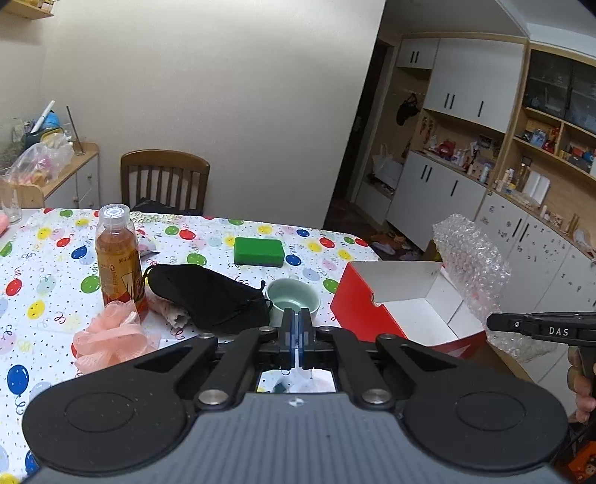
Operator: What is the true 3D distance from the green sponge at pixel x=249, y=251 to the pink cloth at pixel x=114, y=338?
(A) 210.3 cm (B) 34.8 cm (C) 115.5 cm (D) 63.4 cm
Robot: (B)
